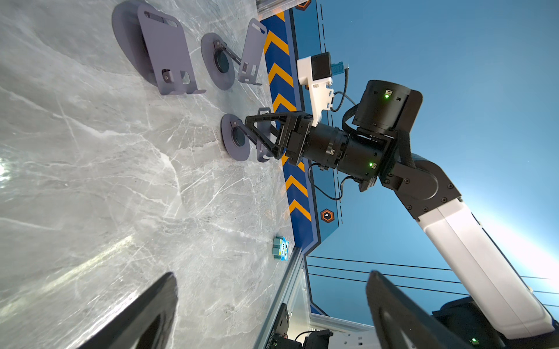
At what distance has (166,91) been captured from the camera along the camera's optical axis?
0.22 meters

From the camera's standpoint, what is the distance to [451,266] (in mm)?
273

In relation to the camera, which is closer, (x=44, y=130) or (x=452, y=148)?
(x=44, y=130)

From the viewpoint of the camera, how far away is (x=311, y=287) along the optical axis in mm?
726

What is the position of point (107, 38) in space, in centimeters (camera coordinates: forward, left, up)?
(18.3, 15.5, 11.7)

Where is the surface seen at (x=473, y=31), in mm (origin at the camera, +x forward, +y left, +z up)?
(417, -428, 280)

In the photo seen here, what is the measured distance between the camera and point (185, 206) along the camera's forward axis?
25.1 centimetres

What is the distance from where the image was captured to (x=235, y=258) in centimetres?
34.1

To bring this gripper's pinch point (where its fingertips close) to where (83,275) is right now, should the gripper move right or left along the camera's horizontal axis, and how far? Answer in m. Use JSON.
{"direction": "left", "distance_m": 0.151}

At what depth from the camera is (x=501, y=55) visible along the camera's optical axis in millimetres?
412

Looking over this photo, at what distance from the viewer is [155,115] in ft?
0.73

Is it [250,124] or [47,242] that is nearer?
[47,242]

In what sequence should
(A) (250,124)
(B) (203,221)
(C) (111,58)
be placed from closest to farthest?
(C) (111,58) < (B) (203,221) < (A) (250,124)

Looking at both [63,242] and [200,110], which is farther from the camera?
[200,110]

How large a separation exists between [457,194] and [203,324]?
0.37 metres

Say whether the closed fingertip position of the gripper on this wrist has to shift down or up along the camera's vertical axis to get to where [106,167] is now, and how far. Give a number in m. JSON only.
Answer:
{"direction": "up", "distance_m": 0.054}

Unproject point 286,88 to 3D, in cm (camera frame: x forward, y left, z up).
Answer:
(58.4, -3.9, 23.3)

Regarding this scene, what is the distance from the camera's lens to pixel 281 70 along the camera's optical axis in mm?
577

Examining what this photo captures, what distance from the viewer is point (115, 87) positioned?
7.34 inches

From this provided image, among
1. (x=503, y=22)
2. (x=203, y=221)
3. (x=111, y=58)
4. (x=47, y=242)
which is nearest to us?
(x=47, y=242)

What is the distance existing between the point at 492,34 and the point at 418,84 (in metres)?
0.14

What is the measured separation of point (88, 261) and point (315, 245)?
2.039 ft

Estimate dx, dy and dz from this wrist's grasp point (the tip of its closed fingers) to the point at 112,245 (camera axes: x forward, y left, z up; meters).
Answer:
(0.080, 0.144, -0.012)

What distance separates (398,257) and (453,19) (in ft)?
1.89

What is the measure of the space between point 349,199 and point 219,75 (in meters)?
0.48

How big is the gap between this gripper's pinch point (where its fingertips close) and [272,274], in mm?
416

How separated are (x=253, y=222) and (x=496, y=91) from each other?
0.59m
